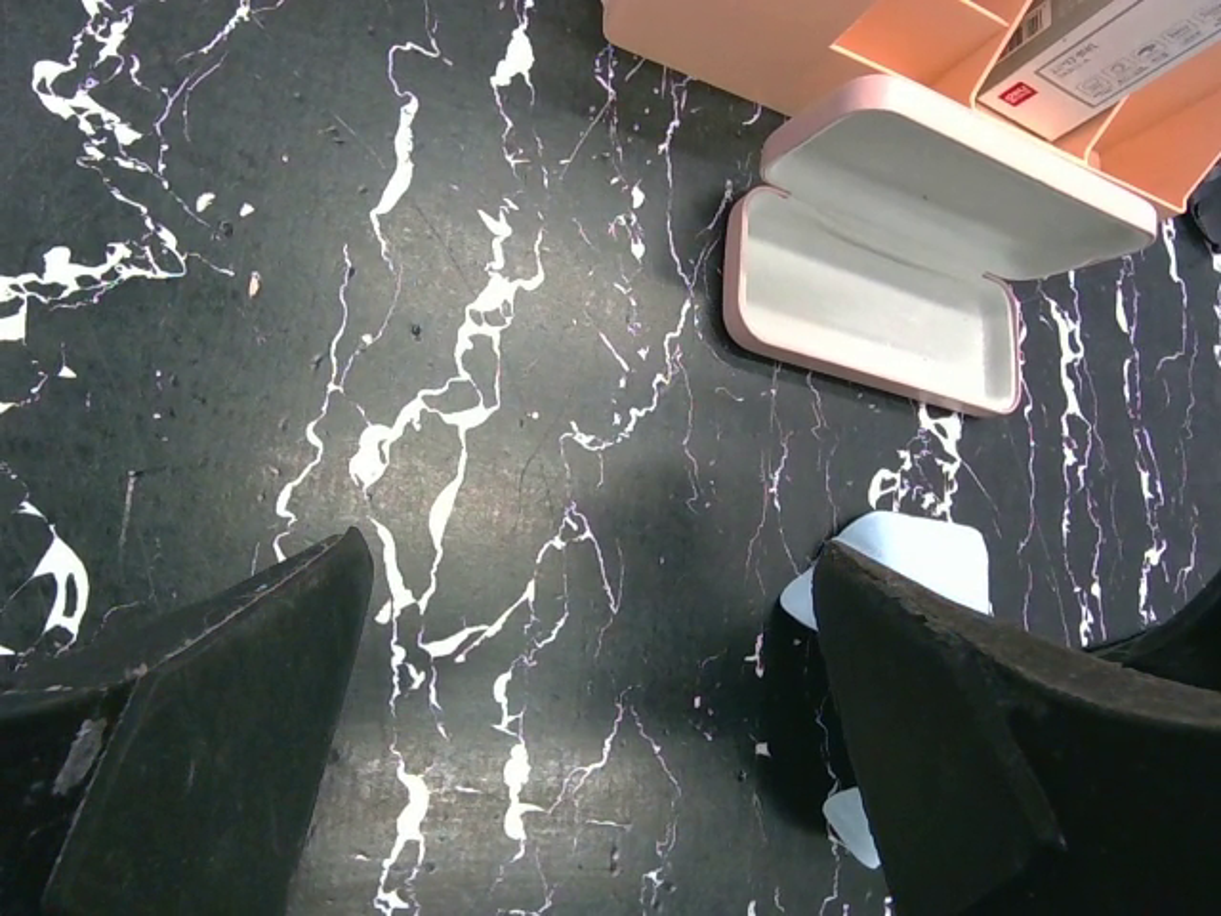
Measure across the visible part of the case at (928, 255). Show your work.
Real span ≈ 10.8 cm
Edge pixels: (872, 385), (989, 119)
Apparent span = sqrt((989 - 872)^2 + (385 - 119)^2) = 291 px
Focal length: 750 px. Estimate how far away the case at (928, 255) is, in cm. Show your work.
Depth = focal length * real span / apparent span = 750 * 10.8 / 291 = 27.8 cm
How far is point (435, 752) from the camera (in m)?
0.230
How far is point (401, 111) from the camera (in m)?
0.259
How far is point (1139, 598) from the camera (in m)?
0.391
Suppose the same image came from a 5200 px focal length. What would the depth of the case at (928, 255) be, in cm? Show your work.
Depth = focal length * real span / apparent span = 5200 * 10.8 / 291 = 193.0 cm
